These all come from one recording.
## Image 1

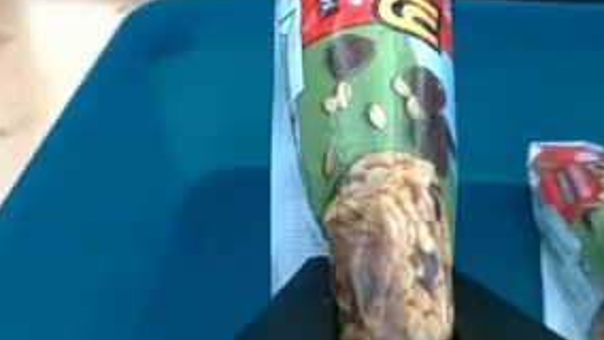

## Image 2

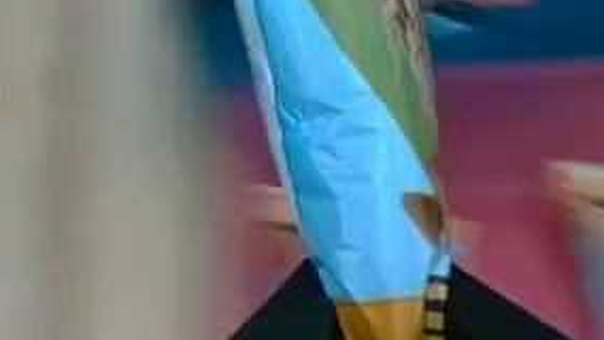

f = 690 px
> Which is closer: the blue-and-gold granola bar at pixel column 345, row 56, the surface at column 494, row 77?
blue-and-gold granola bar at pixel column 345, row 56
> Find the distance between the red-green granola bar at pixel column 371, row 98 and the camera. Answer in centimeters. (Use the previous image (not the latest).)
9.6
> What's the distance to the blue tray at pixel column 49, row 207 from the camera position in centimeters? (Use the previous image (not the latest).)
17.3
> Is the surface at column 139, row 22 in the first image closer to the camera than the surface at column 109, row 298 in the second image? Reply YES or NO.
YES
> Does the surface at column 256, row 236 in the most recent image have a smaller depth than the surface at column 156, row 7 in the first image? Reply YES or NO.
NO
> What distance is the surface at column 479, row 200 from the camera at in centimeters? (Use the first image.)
25.0
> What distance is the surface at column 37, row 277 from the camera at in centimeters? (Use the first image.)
16.7
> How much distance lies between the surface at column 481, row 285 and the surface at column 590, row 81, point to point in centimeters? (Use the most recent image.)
18.9
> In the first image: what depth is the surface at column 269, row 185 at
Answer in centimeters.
26.2
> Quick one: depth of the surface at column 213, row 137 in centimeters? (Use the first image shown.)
26.1
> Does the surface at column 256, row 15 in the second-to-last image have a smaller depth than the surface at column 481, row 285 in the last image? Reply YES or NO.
NO
